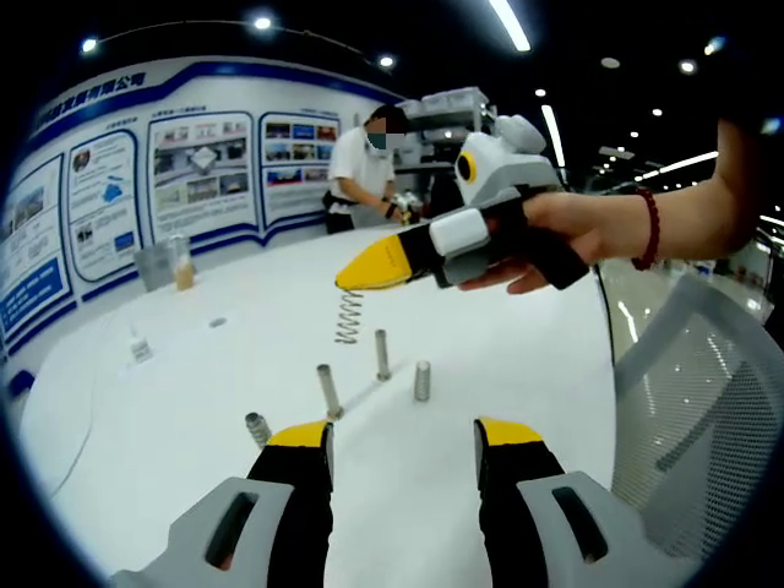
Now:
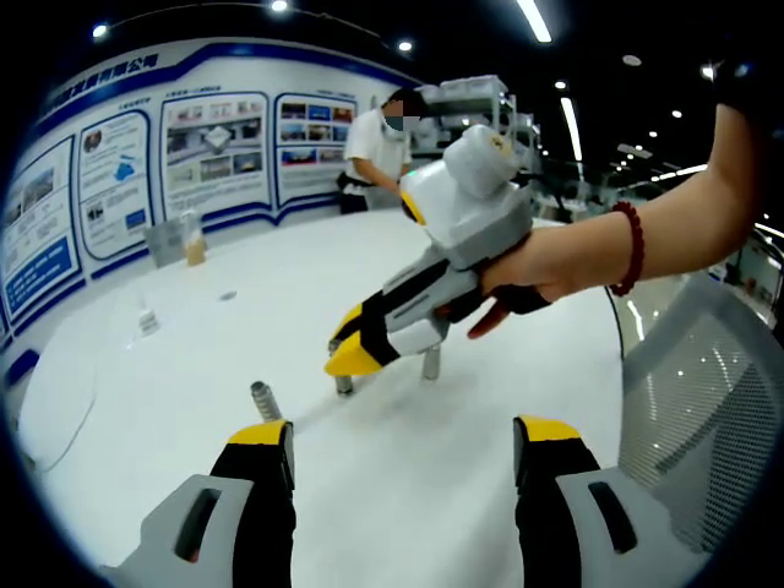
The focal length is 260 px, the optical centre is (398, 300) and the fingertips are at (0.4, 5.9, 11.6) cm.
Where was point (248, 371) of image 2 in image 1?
[241, 400]
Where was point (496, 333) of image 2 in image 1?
[488, 342]
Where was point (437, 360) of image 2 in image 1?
[427, 382]
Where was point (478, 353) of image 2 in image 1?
[469, 367]
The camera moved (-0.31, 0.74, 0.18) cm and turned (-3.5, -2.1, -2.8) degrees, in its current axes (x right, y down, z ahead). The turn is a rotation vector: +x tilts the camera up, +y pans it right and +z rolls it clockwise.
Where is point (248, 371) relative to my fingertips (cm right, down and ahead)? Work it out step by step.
In image 1: (241, 400)
Lens distortion: too large to triangulate
Estimated depth ≈ 24.6 cm
Right of the camera ≈ -16.7 cm
Down from the camera ≈ 7.9 cm
From the fingertips = (right, down, depth) - fingertips = (-16.7, 7.9, 24.6) - (0.4, 5.9, 11.6) = (-17.1, 2.0, 13.0) cm
If I closed now, would that point be between the fingertips? no
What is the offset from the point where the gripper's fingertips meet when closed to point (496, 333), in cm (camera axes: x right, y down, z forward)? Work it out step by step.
In image 1: (488, 342)
Lens distortion: small
Corrected for the turn = (488, 342) rotated by (3.5, 2.1, 2.8) degrees = (496, 331)
Shift in y = 331 - 333 = -2 px, too small to triangulate
Estimated depth ≈ 31.4 cm
Right of the camera ≈ 12.5 cm
Down from the camera ≈ 4.3 cm
From the fingertips = (right, down, depth) - fingertips = (12.5, 4.3, 31.4) - (0.4, 5.9, 11.6) = (12.1, -1.6, 19.8) cm
If I closed now, would that point be between the fingertips? no
